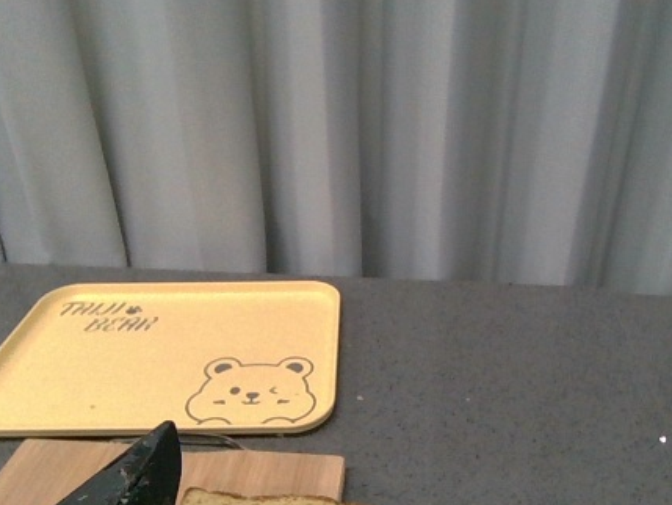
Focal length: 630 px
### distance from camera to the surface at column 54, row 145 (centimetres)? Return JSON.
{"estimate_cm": 67}

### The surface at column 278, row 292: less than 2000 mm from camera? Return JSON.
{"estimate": true}

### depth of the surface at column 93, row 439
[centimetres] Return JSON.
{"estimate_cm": 48}

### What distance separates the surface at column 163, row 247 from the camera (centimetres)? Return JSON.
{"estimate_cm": 74}

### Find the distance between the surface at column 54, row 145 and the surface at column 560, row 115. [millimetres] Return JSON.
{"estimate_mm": 517}

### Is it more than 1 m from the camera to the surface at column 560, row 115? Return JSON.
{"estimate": false}

